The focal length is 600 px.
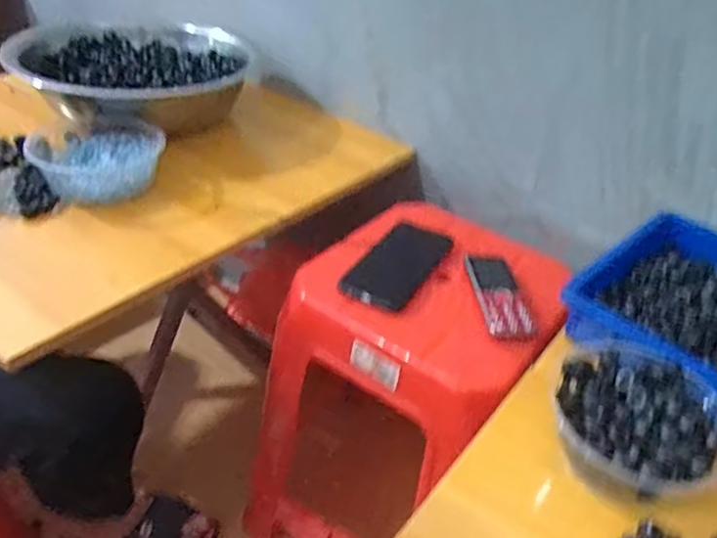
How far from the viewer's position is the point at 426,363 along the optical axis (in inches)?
24.36

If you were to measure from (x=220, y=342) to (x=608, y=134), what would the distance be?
0.859m

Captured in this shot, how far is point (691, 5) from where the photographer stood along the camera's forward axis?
60.8 cm

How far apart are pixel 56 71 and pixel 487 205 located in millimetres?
666

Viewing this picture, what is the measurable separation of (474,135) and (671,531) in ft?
1.858

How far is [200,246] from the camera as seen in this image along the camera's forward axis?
66.4 cm

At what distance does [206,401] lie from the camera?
3.806 feet

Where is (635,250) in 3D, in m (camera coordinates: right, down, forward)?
(0.299, -0.020, 0.630)

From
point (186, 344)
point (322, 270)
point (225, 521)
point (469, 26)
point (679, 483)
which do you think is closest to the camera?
point (679, 483)

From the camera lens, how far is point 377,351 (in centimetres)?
63.1

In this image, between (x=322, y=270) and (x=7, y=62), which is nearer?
(x=322, y=270)

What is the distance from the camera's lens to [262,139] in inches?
35.20

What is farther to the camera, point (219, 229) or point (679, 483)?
point (219, 229)

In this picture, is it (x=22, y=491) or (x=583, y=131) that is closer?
(x=583, y=131)

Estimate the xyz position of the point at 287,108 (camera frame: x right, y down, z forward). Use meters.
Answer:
(-0.112, -0.254, 0.956)

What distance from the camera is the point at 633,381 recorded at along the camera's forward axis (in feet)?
1.479

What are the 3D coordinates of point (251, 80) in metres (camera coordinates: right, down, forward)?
(-0.166, -0.295, 0.951)

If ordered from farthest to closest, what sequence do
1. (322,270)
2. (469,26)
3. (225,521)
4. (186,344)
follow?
(186,344) > (225,521) > (469,26) > (322,270)

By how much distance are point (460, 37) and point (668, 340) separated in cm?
49.0

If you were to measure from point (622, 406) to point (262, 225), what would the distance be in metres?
0.446

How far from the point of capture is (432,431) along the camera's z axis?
617mm

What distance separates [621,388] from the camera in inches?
17.53

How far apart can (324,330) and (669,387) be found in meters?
0.350
